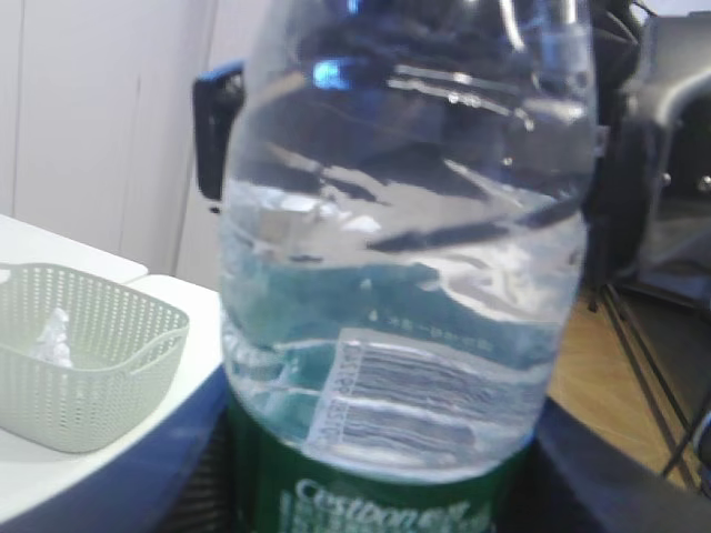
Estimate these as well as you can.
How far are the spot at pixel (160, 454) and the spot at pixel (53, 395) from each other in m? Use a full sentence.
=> A straight line from the spot at pixel (160, 454) to the spot at pixel (53, 395) would be 0.408 metres long.
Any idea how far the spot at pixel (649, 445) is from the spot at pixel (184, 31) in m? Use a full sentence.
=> The real-world distance between the spot at pixel (649, 445) and the spot at pixel (184, 31) is approximately 2.016 metres.
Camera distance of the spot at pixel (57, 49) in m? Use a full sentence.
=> From the lens, the spot at pixel (57, 49) is about 1.152 metres away.
